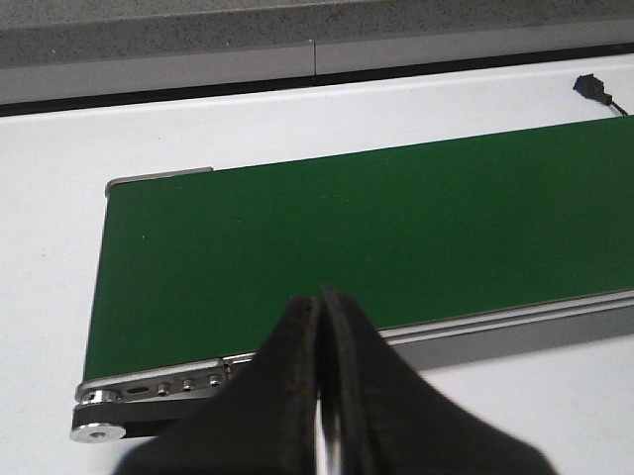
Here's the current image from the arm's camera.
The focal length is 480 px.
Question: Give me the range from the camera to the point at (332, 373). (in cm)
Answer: About 10.1cm.

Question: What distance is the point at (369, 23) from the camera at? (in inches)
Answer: Its depth is about 19.3in.

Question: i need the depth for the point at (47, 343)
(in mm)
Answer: Close to 356mm.

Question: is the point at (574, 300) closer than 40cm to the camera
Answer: yep

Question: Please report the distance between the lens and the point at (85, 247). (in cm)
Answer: Approximately 41.0cm.

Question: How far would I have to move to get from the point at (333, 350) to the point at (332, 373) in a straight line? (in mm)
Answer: Somewhere around 6mm.

